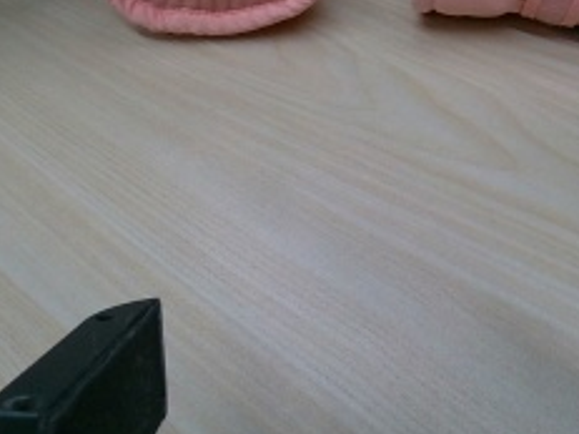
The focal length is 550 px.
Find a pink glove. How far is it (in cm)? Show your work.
Location: (171, 13)
Endpoints: (121, 10), (302, 10)
Size in pixels = 302 - 121 = 181 px
Actual size ≈ 7.6 cm
Depth = focal length × actual size / size in pixels = 550 × 7.6 / 181 = 23.1 cm
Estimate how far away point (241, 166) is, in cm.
18.9
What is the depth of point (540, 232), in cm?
16.6
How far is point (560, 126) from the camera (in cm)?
19.0
